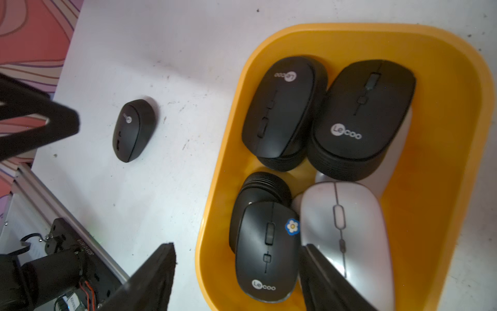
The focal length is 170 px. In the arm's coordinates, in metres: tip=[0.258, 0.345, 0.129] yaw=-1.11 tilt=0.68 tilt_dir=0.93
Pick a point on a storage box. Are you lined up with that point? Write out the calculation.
Storage box: pixel (443, 108)
Going straight down, the gripper lands at: (265, 227)
Error right in the picture ≈ 0.129 m
Error up in the picture ≈ 0.087 m
Picture right, in the arm's axes = (cos(yaw), sin(yaw)) = (cos(-1.11), sin(-1.11)) = (0.445, -0.896)
Picture up, in the arm's axes = (-sin(yaw), cos(yaw)) = (0.896, 0.445)
Move = error right × picture right + error up × picture up = 0.129 × (0.445, -0.896) + 0.087 × (0.896, 0.445) = (0.135, -0.077) m
Target = tip + move = (0.258, 0.345) + (0.135, -0.077) = (0.393, 0.268) m
Length of the move = √(0.135² + (-0.077)²) = 0.155 m
Lined up (within 0.02 m)? 0.155 ≥ 0.02, so no
